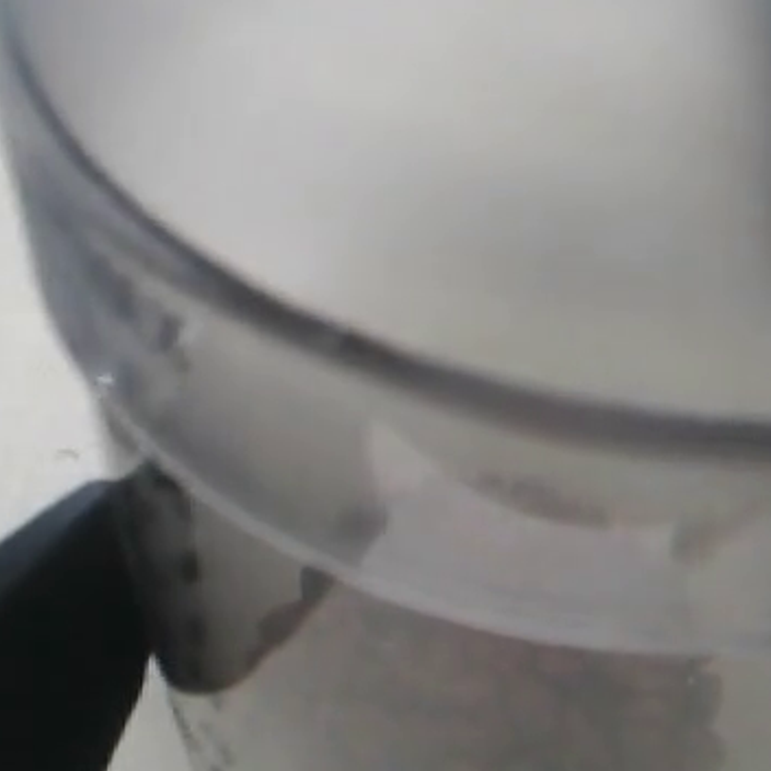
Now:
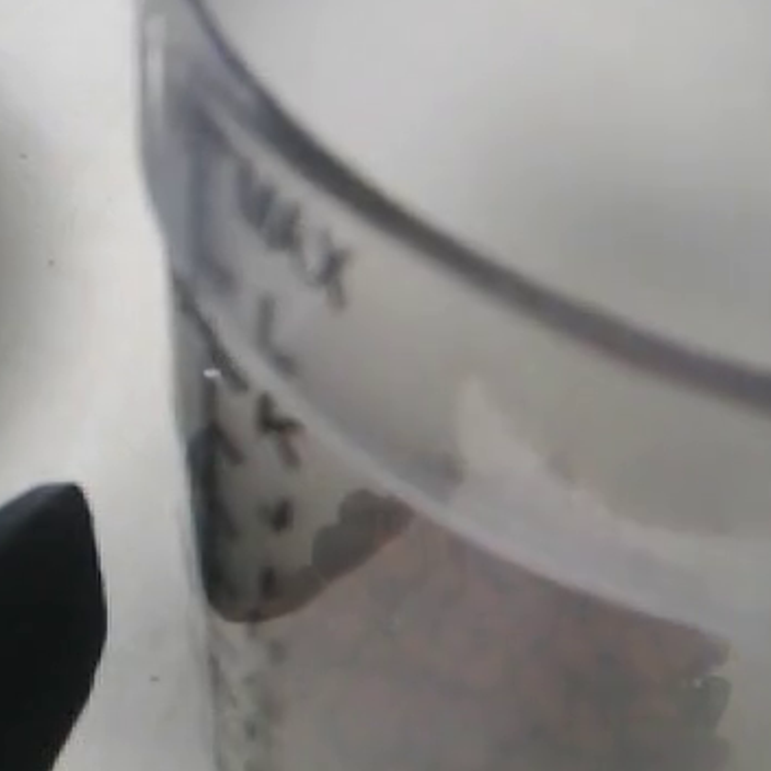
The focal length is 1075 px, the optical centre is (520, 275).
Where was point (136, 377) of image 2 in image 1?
[11, 432]
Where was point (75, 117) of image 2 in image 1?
out of view
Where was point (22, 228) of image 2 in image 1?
out of view
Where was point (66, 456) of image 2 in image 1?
out of view
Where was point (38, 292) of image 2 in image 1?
out of view
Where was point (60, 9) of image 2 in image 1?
out of view
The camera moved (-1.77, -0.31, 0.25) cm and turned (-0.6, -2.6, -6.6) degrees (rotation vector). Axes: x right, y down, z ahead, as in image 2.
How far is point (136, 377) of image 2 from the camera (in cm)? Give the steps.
Match in image 1: (11, 432)
Lens distortion: small
Without the rotation = (11, 432) rotated by (0.6, 2.6, 6.6) degrees = (56, 362)
Shift in x = 56 - 136 = -80 px
Pixels from centre = 56 - 520 = -464 px
Depth = (focal length * move right - pixels from centre * move ahead) / shift = (1075 * (-1.77) - (-464) * 0.25) / (-80) = (-1902.75 - (-116)) / (-80) = -1786.75 / (-80) = 22.3 cm
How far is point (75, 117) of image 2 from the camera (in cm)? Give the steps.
Match in image 1: out of view, so can't triangulate
Depth by eye ~ 28.1 cm
